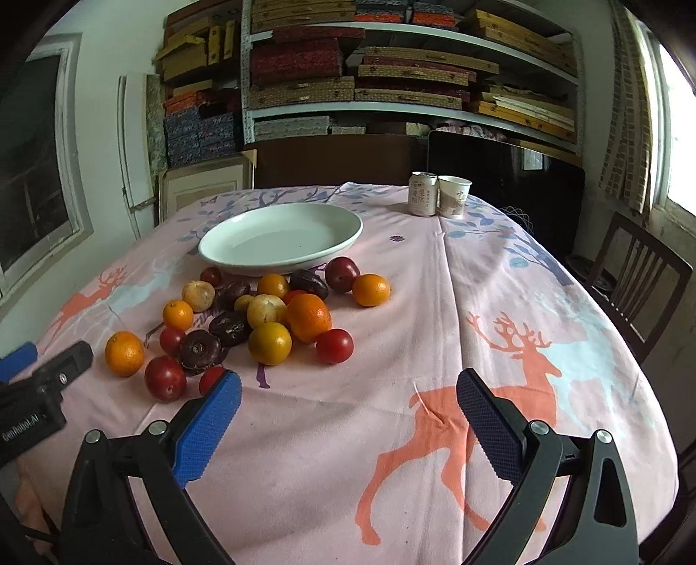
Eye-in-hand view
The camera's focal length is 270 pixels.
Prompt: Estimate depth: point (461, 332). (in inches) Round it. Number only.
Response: 10

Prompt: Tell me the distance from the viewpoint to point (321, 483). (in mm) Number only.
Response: 136

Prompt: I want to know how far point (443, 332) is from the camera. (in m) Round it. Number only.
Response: 0.25

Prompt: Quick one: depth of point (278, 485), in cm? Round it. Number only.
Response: 13

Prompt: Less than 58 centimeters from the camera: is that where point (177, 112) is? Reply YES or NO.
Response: NO.

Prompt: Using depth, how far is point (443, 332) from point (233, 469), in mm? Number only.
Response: 219

